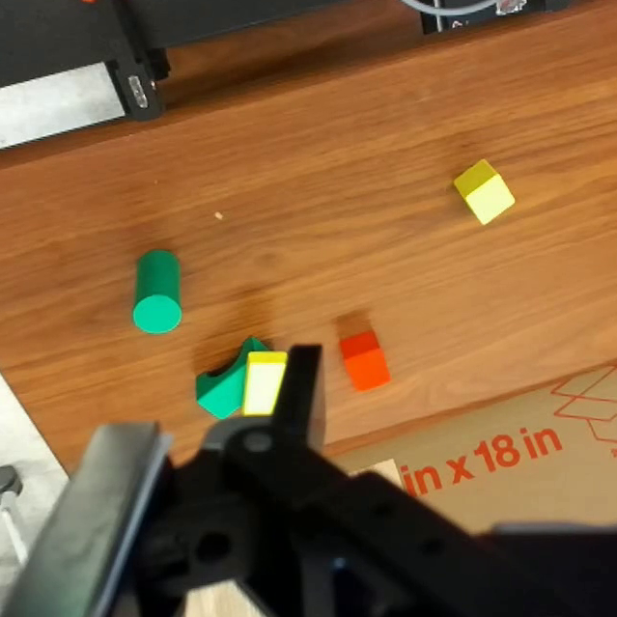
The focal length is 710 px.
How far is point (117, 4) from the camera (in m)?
0.418
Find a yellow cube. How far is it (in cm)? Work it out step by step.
Location: (483, 189)
Edges: (469, 169), (500, 213)
Apparent size = √((500 − 469)² + (213 − 169)²) = 54 px
Physical size ≈ 4.1 cm
Distance from the camera = focal length × physical size ÷ apparent size = 710 × 4.1 ÷ 54 = 53.9 cm
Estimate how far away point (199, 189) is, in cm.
49.7
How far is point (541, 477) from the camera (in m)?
0.663
